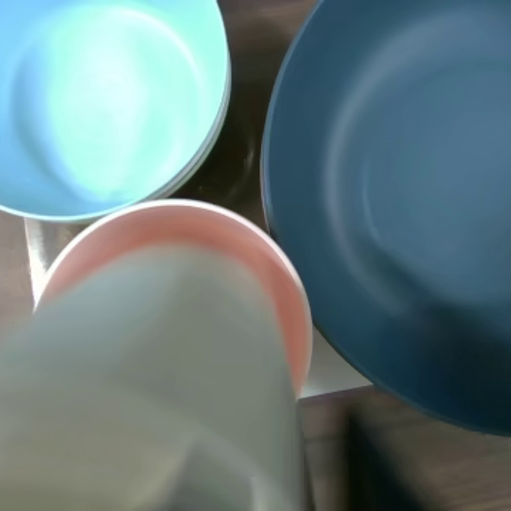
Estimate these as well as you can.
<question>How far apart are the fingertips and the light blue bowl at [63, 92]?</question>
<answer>19.0 cm</answer>
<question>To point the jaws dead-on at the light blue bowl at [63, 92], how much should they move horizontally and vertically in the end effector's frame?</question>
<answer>left 10.9 cm / up 4.7 cm</answer>
